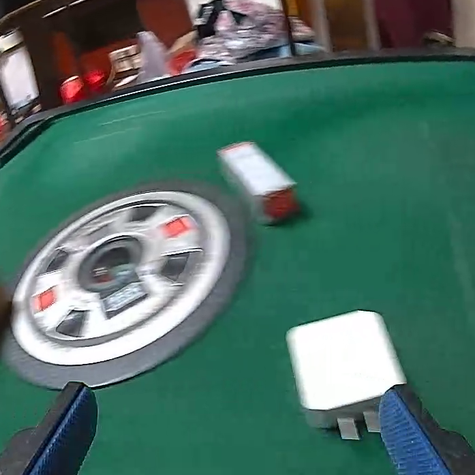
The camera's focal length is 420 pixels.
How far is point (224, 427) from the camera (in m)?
0.203
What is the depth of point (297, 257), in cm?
27.7
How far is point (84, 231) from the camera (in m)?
0.364
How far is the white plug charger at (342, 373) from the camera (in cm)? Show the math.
True size ≈ 4.9 cm
Opposite edges: (295, 386), (399, 359)
Size in the image = √((399 − 295)² + (386 − 359)²) = 107 px
Distance = focal length × true size ÷ size in the image = 420 × 4.9 ÷ 107 = 19.2 cm
